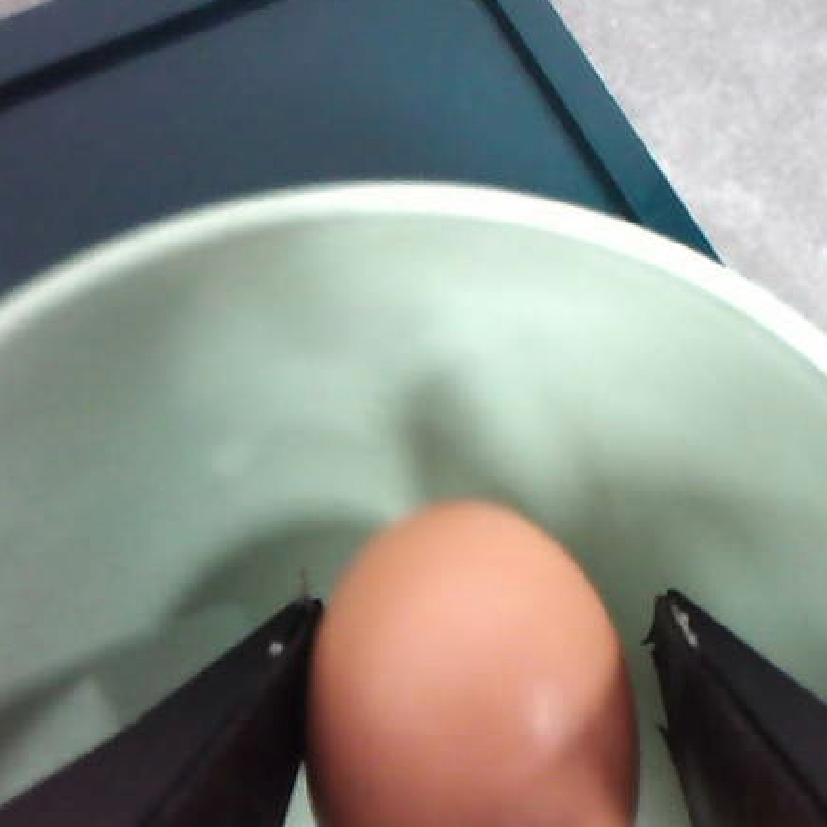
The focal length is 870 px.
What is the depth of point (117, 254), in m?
0.090
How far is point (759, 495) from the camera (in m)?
0.116
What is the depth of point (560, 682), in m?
0.096
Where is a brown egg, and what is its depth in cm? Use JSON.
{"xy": [474, 724], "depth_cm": 9.2}
